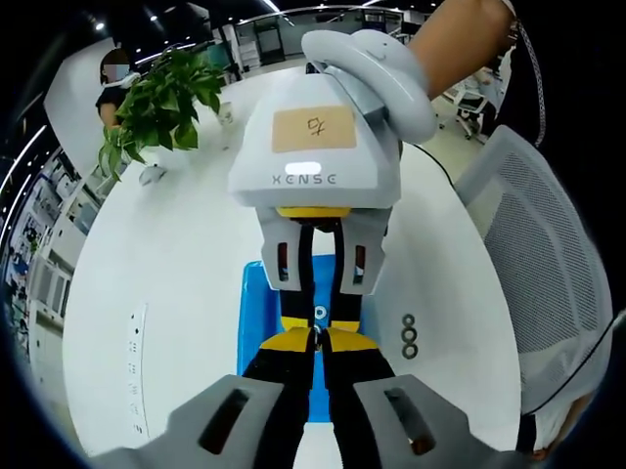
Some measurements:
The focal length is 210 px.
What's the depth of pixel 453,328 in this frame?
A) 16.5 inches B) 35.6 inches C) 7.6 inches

C) 7.6 inches

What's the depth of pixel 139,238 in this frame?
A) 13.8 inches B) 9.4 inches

A) 13.8 inches

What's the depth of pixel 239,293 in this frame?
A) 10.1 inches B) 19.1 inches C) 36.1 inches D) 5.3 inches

A) 10.1 inches

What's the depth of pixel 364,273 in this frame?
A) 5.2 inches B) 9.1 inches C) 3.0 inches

A) 5.2 inches

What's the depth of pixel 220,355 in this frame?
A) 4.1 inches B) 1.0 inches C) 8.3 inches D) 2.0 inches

C) 8.3 inches

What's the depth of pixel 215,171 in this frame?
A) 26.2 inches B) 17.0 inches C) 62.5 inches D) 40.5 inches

B) 17.0 inches

